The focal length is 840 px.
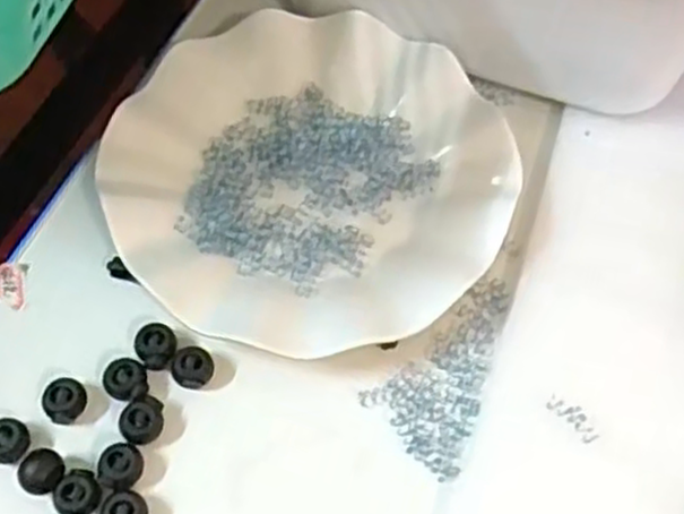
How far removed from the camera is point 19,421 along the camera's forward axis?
341 mm

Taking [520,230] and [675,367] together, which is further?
[520,230]

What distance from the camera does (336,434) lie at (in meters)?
0.355

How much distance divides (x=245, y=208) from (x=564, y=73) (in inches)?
6.73

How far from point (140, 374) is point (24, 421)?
0.051m

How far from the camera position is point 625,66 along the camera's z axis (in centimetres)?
40.6

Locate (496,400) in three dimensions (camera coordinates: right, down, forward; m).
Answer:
(0.066, 0.061, 0.363)

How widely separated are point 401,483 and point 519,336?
0.276ft

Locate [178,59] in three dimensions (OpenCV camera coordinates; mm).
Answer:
(-82, -99, 419)

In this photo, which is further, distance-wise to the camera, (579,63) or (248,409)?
(579,63)

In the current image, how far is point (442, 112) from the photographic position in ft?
1.373

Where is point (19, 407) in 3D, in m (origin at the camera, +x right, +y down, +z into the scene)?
(-0.135, 0.063, 0.349)

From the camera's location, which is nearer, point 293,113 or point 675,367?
point 675,367

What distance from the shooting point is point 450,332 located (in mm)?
382

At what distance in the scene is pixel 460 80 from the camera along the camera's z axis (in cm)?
41.7

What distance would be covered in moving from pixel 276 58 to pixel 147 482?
21.9cm

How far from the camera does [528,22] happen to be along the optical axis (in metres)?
0.403

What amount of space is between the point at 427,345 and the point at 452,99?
12.5 centimetres

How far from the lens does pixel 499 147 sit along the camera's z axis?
398 millimetres

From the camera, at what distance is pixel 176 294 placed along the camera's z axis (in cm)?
36.2

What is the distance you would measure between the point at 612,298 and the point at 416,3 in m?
0.168
